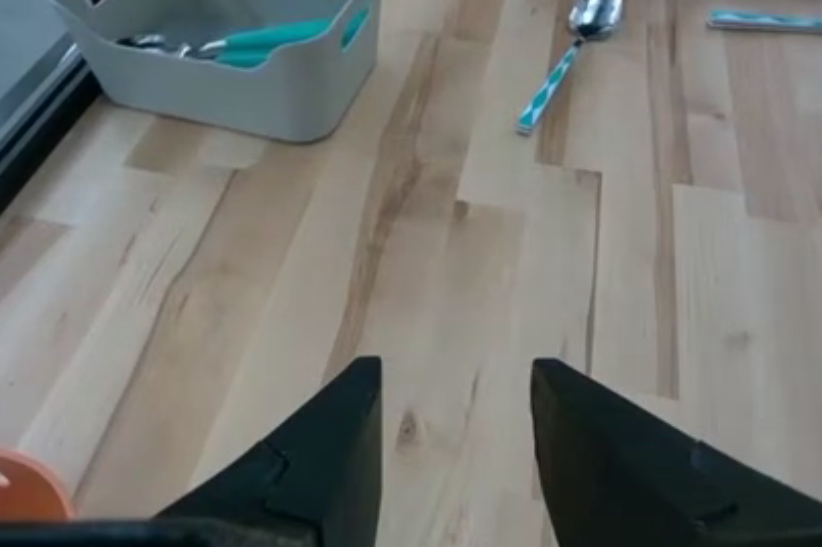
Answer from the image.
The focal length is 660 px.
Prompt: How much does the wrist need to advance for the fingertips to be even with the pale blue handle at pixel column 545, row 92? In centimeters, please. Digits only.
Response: 37.6

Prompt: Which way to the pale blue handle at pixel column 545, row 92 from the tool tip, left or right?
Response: right

